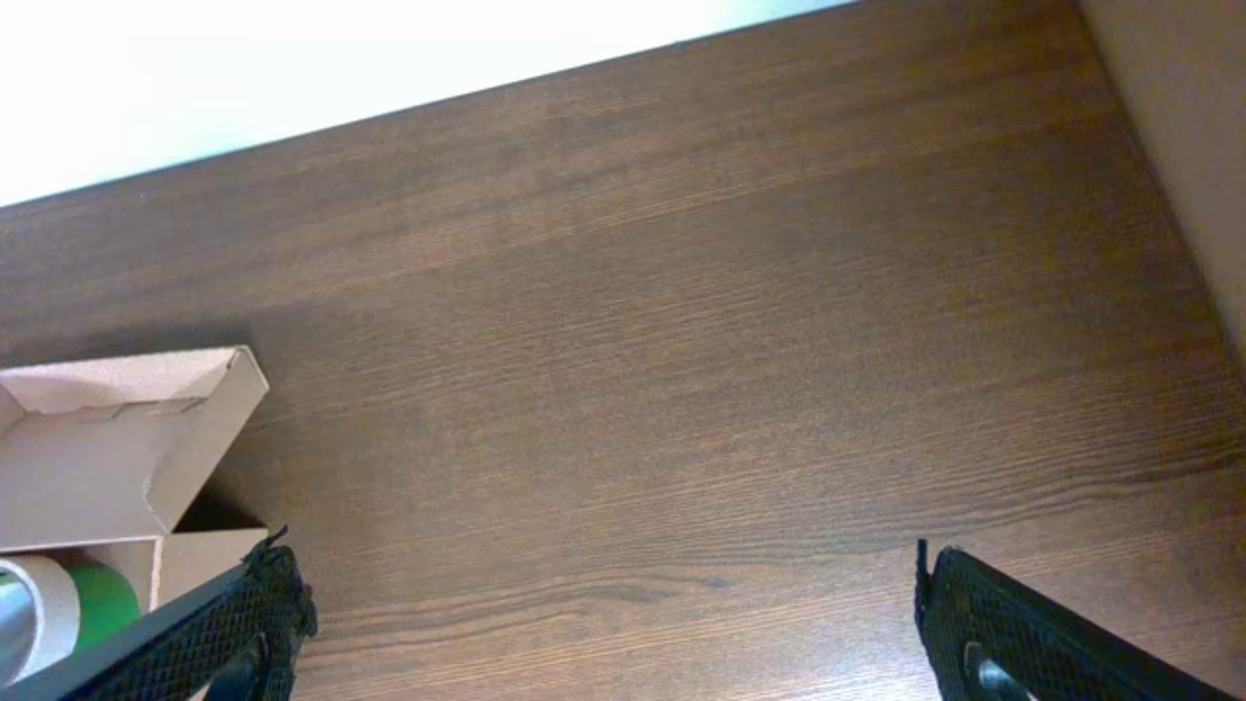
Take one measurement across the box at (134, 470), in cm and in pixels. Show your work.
Actual span ≈ 16.9 cm
Edge pixels: (134, 357), (134, 587)
Span in pixels = 587 - 357 = 230 px
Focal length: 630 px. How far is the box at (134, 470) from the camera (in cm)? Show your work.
Distance = focal length × actual span / span in pixels = 630 × 16.9 / 230 = 46.3 cm
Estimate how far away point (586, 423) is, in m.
0.460
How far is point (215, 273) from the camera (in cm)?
51.4
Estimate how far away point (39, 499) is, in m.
0.398
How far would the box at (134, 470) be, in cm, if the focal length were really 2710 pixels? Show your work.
Distance = focal length × actual span / span in pixels = 2710 × 16.9 / 230 = 199.1 cm
